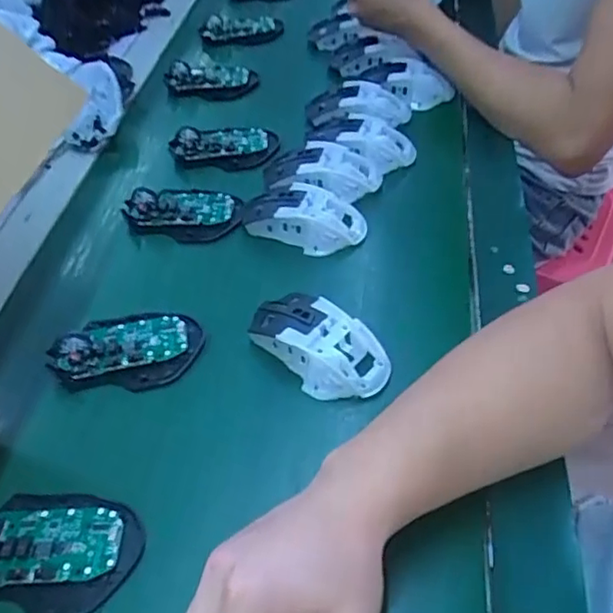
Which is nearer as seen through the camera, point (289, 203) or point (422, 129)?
point (289, 203)

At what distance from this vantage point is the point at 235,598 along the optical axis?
0.280 metres

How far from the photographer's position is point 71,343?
0.469 meters

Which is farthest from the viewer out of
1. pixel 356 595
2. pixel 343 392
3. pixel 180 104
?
pixel 180 104

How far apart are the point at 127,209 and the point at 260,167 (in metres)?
0.145

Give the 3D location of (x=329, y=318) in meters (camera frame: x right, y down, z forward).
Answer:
(0.017, 0.009, 0.458)

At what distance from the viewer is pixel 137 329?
49.3 cm

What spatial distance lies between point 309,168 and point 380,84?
0.552 feet

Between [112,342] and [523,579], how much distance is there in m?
0.334

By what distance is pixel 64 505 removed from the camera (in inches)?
15.85

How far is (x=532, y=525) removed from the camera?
0.371 m

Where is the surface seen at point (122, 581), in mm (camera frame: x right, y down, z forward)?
(-110, 165, 367)

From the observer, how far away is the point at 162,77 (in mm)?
763

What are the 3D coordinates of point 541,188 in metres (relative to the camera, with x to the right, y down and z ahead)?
(0.312, -0.156, 0.811)

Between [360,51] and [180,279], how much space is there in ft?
1.217

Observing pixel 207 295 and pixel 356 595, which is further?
pixel 207 295

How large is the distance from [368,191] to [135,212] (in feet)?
0.741

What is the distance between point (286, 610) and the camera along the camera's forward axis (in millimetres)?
282

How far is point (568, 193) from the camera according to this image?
819mm

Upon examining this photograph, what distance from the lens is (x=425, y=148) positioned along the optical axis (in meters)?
0.652

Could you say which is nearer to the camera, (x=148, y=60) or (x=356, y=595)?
(x=356, y=595)

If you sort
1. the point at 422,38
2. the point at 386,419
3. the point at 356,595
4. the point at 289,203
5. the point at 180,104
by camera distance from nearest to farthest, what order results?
1. the point at 356,595
2. the point at 386,419
3. the point at 289,203
4. the point at 422,38
5. the point at 180,104
